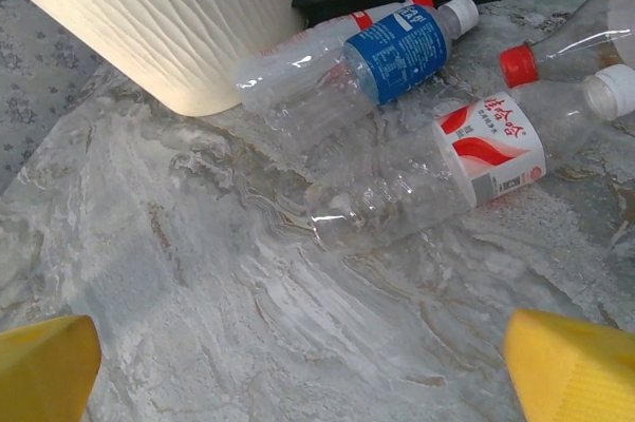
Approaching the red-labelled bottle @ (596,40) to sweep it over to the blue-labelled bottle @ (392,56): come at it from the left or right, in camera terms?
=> Right
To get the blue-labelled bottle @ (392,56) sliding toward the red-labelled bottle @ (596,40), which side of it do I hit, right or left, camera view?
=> Left
